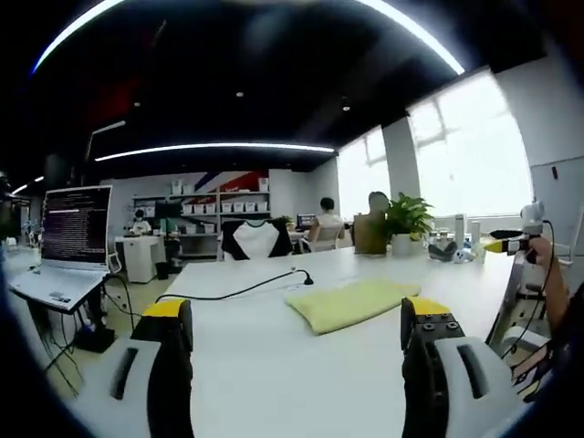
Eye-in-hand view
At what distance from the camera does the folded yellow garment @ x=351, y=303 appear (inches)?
18.6 in

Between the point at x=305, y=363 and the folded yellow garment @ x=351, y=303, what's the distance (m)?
0.257 m

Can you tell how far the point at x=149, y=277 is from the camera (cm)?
249.9 cm

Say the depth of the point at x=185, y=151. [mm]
4081 mm

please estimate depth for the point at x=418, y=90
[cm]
200.6 cm

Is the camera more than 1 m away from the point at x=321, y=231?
yes

